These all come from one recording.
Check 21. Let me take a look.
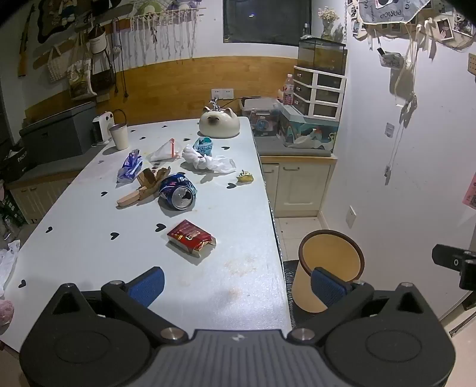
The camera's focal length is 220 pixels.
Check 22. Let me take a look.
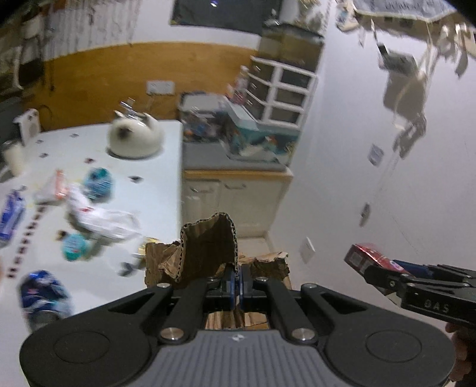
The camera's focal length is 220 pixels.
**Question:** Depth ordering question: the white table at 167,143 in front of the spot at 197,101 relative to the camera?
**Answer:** yes

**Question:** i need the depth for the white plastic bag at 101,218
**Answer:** roughly 332 millimetres

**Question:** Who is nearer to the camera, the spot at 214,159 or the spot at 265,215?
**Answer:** the spot at 214,159

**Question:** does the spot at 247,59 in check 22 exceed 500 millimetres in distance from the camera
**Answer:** yes

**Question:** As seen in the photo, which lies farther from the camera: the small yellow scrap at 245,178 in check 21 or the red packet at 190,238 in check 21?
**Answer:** the small yellow scrap

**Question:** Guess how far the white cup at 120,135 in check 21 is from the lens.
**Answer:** roughly 783 millimetres

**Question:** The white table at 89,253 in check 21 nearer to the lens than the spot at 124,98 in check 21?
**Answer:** yes

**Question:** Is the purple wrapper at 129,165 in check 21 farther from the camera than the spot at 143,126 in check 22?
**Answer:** yes

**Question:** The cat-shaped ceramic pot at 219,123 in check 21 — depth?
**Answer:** roughly 820 millimetres

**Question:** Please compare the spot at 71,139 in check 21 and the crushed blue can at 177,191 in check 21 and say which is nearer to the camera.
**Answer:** the crushed blue can at 177,191 in check 21

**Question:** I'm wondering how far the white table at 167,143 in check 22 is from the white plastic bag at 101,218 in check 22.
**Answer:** roughly 389 millimetres

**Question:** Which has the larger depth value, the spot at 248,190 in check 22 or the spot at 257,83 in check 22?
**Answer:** the spot at 248,190 in check 22

